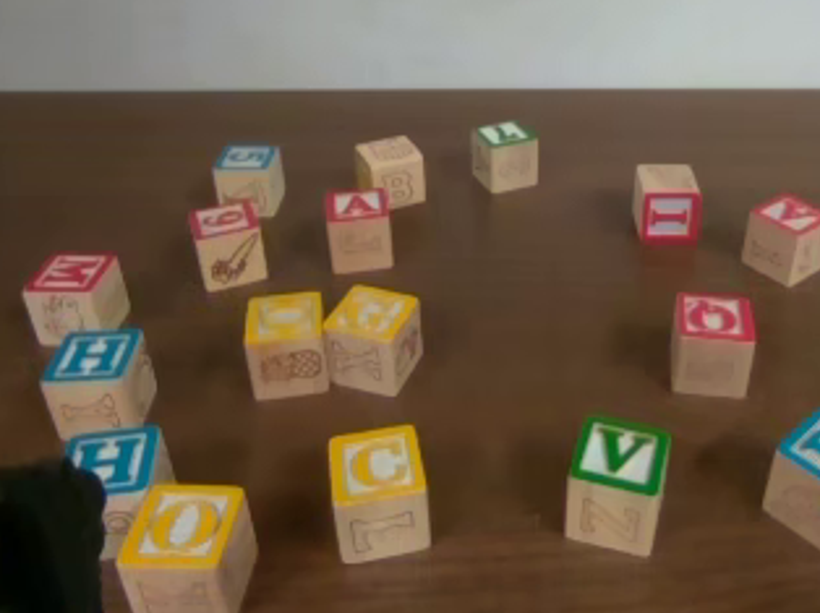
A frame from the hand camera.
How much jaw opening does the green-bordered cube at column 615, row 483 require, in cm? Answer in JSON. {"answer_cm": 3.0}
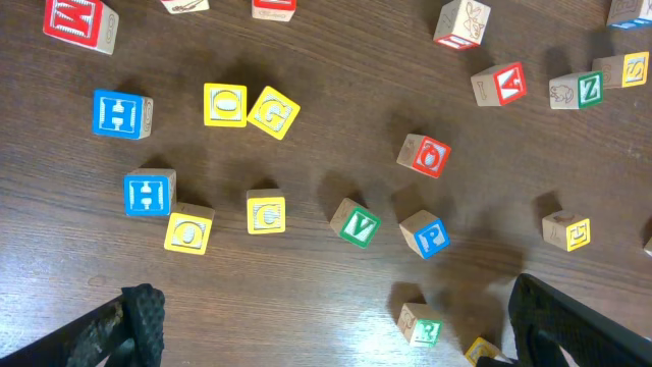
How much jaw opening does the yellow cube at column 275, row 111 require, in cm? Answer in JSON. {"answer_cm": 3.1}
